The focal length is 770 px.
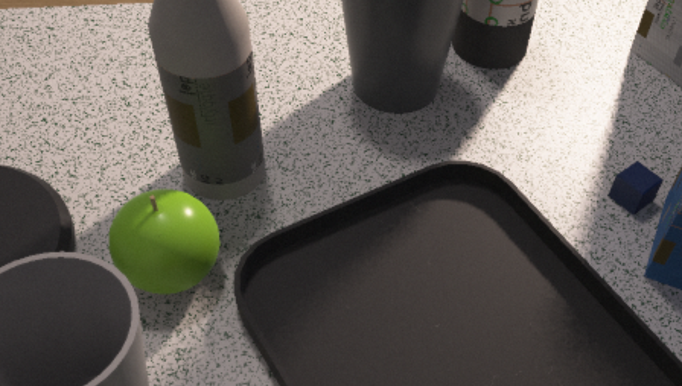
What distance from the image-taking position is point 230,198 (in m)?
0.505

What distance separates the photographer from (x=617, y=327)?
43.5 centimetres

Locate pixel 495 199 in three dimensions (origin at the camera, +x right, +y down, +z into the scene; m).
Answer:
(0.102, 0.005, 0.502)

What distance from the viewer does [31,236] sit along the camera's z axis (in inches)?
18.25

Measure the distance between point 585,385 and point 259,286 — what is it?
195 millimetres

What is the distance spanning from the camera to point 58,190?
0.511 metres

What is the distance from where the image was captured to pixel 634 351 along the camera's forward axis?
42.4 cm

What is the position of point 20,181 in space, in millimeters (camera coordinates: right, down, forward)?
(-195, -6, 492)

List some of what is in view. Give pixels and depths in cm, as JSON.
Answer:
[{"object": "cup", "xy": [401, 14], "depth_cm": 48.6}]

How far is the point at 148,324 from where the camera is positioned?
44.3 cm

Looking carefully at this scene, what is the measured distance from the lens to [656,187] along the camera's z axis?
490 millimetres

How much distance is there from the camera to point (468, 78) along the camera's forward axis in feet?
1.931
